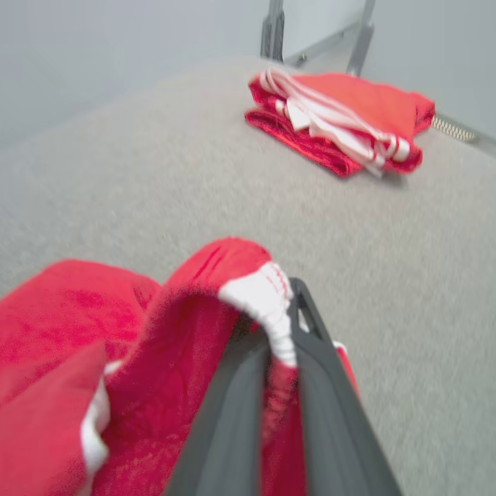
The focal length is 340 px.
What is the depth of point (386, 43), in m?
1.03
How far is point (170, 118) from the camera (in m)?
0.34
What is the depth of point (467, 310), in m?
0.26
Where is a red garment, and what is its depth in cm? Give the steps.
Position in the image: (346, 119)
Opposite edges: (256, 102), (414, 144)
Size in pixels = √((414 − 256)² + (144 − 102)²) = 163 px
Physical size ≈ 16.5 cm
Depth = focal length × physical size / size in pixels = 340 × 16.5 / 163 = 34.4 cm
